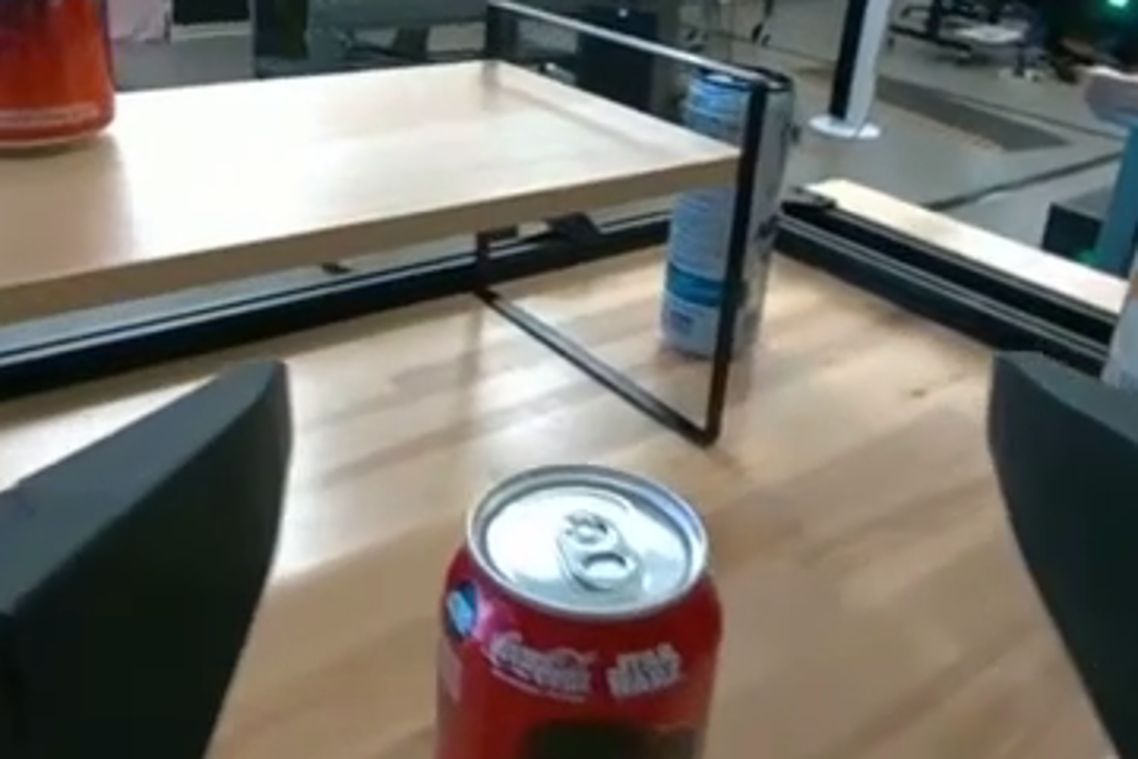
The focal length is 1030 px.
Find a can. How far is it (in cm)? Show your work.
Pixel: (580, 637)
Opposite edges: (441, 627), (722, 634)
Apparent size = √((722 − 441)² + (634 − 627)²) = 281 px
True size ≈ 6.1 cm
Depth = focal length × true size / apparent size = 1030 × 6.1 / 281 = 22.4 cm
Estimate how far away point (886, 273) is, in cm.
68.2
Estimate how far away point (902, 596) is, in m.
0.40
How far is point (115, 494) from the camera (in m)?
0.07
